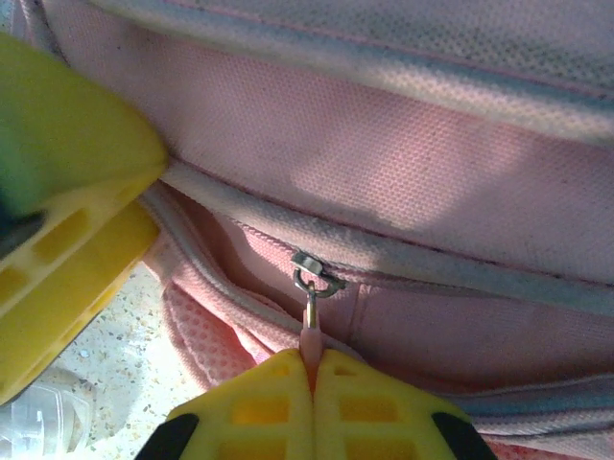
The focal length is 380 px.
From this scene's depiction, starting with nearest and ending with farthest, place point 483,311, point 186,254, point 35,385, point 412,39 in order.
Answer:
point 412,39
point 483,311
point 186,254
point 35,385

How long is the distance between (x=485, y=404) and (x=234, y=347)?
0.067 metres

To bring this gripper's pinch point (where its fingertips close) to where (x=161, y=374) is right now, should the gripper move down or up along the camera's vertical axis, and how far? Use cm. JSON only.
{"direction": "down", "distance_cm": 3.1}

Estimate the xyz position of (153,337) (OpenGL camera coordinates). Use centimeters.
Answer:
(-7.3, -4.9, -17.5)

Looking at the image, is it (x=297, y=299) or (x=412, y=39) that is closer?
(x=412, y=39)

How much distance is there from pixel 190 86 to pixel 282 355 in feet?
0.209

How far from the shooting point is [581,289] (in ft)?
0.224

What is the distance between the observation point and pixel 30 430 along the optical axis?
17.4cm

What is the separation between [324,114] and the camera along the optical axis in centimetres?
7.3

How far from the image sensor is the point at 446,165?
69 millimetres

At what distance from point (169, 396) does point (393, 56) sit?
0.569 feet

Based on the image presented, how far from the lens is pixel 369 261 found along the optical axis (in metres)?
0.078

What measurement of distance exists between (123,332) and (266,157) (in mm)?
140

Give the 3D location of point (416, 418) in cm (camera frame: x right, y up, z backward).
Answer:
(1.8, -3.1, -6.2)

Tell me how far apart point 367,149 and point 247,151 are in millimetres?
26

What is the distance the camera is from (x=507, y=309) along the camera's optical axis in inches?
3.13

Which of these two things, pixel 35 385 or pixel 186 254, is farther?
pixel 35 385

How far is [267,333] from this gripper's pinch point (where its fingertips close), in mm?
15

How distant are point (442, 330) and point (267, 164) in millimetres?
53

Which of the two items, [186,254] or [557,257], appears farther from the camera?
[186,254]

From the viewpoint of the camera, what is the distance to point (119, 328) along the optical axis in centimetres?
17.8

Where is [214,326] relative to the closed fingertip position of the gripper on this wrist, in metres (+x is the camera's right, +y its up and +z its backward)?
(-0.029, 0.007, -0.017)

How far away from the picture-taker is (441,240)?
0.073 metres

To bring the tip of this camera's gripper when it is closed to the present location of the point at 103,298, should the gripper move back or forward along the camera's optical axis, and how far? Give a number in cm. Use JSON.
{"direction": "forward", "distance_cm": 2.1}

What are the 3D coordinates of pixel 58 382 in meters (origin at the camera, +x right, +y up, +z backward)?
(-0.124, -0.074, -0.183)

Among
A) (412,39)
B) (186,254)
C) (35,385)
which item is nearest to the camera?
(412,39)

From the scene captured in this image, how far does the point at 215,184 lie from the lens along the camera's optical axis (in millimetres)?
88
